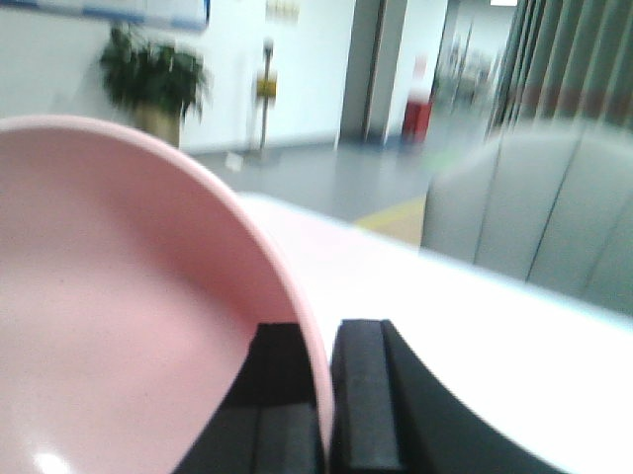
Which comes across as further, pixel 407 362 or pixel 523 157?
pixel 523 157

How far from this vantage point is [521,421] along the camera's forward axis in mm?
391

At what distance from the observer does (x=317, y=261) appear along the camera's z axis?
63.1 cm

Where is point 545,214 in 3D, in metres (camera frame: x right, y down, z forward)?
(0.477, -0.022, 1.009)

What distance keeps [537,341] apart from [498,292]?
0.330ft

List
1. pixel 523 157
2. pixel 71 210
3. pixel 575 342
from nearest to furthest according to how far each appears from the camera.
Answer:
pixel 71 210
pixel 575 342
pixel 523 157

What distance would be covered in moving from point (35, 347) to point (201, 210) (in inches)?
2.87

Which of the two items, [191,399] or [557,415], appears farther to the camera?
[557,415]

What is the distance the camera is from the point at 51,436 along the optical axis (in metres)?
0.147

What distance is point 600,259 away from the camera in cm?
92.3

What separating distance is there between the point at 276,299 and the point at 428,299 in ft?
1.545

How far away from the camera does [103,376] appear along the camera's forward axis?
15.3 cm

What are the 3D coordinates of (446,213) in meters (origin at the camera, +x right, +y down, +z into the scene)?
(0.278, -0.024, 1.021)

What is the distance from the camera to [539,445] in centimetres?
36.9

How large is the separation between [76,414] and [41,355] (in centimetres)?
2.1

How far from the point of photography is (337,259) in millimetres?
641

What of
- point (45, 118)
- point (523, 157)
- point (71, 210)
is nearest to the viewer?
point (45, 118)

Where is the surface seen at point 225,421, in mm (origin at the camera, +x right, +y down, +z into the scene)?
(-15, 32, 81)

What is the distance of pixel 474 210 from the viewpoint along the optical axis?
1032 mm

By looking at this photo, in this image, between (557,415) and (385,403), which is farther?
(557,415)

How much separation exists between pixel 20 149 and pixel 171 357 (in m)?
0.074

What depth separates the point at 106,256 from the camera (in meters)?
0.150
